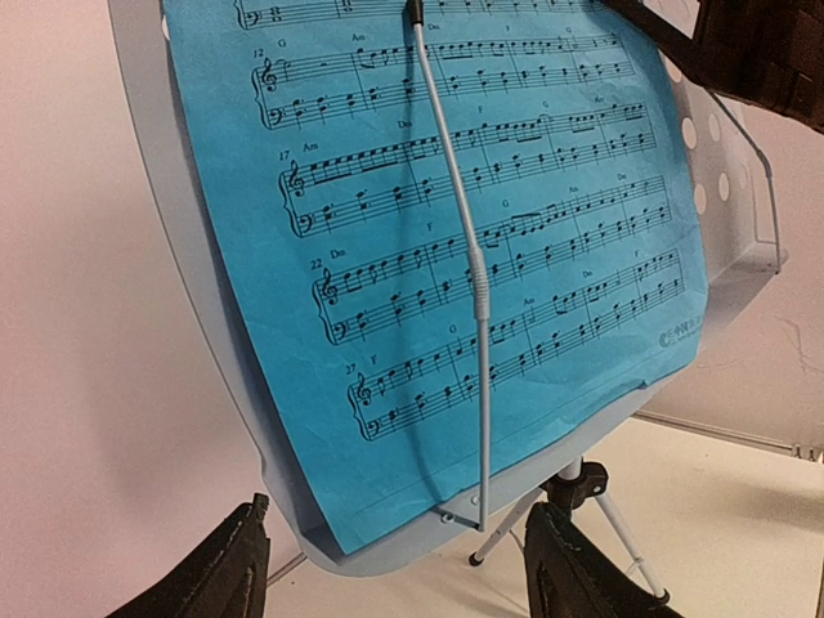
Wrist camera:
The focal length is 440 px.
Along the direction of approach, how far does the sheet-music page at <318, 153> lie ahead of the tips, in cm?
Around 7.2 cm forward.

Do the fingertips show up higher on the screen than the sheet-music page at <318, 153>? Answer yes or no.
No.

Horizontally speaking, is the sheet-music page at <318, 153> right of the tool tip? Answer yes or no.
no

